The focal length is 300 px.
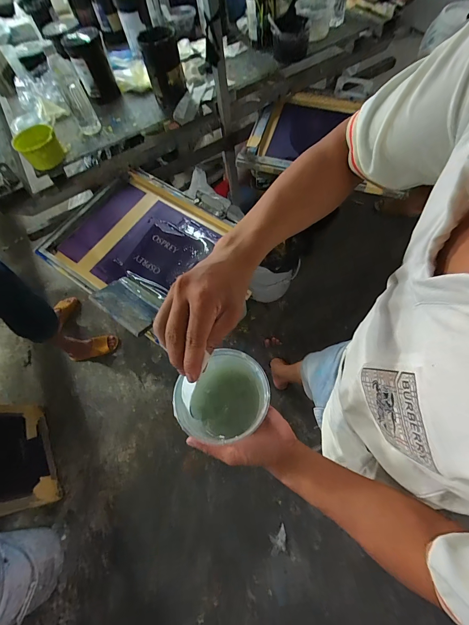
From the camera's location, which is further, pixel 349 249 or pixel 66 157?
pixel 349 249

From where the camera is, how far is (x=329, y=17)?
991mm

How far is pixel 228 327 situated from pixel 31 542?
129.4cm

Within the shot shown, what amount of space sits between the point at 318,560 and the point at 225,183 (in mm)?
1569

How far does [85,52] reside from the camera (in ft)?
2.920

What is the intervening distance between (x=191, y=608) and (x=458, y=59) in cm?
153.8

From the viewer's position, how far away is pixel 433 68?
0.256m

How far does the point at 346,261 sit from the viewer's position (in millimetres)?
1342

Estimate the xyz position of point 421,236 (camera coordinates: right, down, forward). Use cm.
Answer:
(16.8, -6.8, 26.6)

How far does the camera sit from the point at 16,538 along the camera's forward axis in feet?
3.259

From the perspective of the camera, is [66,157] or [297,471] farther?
[66,157]

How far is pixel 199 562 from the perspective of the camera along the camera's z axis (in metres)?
1.098

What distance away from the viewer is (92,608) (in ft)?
3.508

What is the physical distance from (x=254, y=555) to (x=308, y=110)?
158.6cm

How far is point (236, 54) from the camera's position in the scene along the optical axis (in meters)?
1.003

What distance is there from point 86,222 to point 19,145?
0.241m

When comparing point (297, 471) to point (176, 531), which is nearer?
point (297, 471)

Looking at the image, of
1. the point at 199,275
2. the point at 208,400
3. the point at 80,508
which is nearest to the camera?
the point at 199,275

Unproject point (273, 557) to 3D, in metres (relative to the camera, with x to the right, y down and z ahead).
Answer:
(0.142, 0.890, 1.079)

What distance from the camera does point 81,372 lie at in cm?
146.0

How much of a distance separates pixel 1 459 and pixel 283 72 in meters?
1.689

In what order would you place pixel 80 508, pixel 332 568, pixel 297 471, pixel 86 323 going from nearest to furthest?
1. pixel 297 471
2. pixel 332 568
3. pixel 80 508
4. pixel 86 323

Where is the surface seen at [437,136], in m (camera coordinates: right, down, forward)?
(0.188, -0.163, 0.276)
